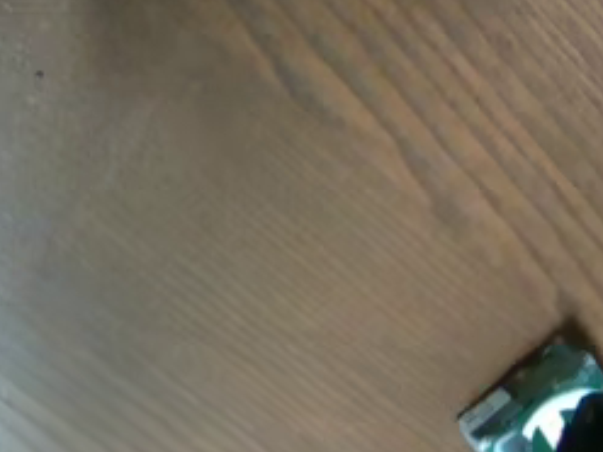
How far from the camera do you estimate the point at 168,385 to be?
0.328m

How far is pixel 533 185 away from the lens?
0.376 m

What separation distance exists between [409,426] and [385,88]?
0.153 m

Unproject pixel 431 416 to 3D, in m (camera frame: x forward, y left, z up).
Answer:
(0.380, -0.057, -0.086)

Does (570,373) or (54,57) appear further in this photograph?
(570,373)

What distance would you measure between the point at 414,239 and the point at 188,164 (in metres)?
0.108

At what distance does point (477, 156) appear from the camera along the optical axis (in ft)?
1.188

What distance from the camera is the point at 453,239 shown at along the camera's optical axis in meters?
0.366

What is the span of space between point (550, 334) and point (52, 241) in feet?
0.776

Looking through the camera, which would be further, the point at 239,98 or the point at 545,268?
the point at 545,268

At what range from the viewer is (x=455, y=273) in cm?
37.0

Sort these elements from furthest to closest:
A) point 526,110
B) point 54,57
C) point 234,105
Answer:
point 526,110
point 234,105
point 54,57

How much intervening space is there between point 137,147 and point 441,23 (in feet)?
0.460

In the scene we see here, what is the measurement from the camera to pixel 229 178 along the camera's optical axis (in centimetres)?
32.0

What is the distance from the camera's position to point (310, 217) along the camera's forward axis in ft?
1.105

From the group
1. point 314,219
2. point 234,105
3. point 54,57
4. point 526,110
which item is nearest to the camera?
point 54,57

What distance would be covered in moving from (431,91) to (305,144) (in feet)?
0.201

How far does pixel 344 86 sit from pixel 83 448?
0.600 feet

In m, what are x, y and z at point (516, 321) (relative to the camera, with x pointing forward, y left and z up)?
(0.388, -0.096, -0.043)

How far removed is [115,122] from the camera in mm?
297

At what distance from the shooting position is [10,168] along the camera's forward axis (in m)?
0.285

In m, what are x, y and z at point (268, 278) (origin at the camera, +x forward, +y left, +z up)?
(0.335, 0.015, -0.021)

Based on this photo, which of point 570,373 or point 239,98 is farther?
point 570,373
